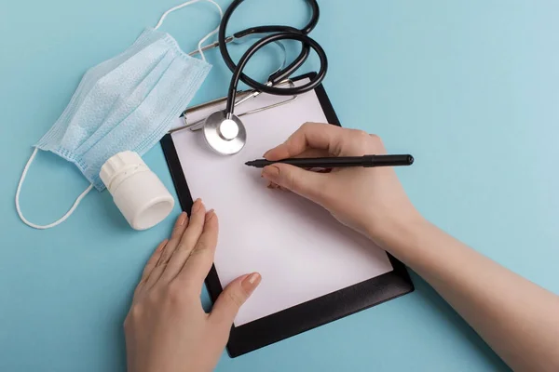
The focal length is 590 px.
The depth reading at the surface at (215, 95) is 0.61 m.
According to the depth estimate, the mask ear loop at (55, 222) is 0.55 m from the camera.
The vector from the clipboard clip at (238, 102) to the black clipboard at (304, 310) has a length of 0.21 m.
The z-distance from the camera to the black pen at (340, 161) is 0.51 m.
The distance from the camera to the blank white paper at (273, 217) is 0.56 m.
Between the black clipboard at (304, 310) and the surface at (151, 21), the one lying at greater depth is the surface at (151, 21).
